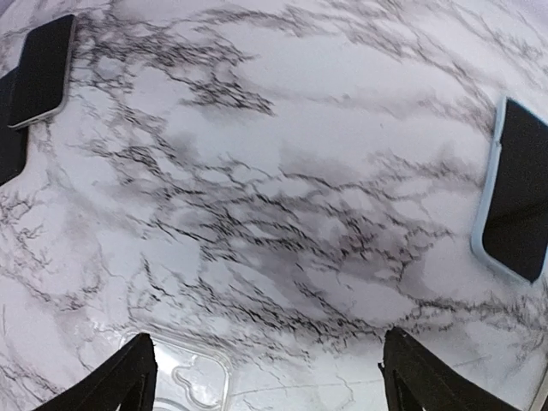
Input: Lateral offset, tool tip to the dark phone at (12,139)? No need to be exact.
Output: Left: 25 centimeters
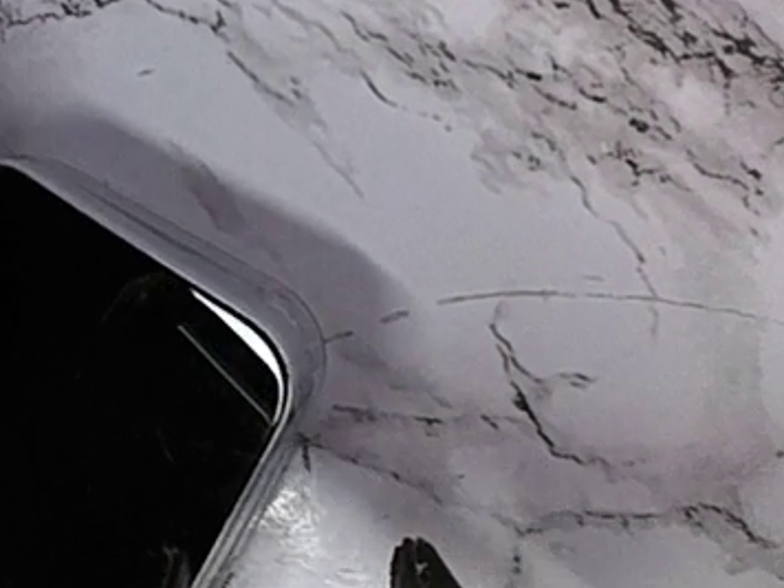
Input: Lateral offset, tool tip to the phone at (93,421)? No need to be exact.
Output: Left: 3 centimeters
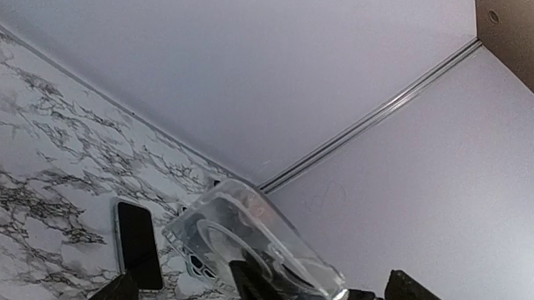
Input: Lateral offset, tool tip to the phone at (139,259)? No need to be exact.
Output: Left: 18 centimeters
